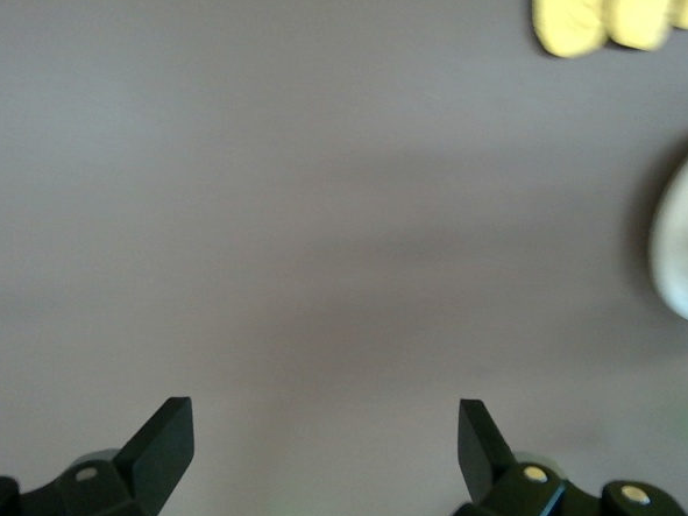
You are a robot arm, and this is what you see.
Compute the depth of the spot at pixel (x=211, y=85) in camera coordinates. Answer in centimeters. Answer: Roughly 46.9 centimeters from the viewpoint.
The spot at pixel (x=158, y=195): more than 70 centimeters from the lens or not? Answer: No
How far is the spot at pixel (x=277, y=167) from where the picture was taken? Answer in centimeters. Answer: About 50.5 centimeters.
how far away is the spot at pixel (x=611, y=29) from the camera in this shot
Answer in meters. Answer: Roughly 0.526 meters.
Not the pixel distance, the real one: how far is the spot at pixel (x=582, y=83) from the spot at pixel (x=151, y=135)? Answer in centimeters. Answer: It comes to 51.7 centimeters.
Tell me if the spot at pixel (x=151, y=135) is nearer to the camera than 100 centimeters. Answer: Yes
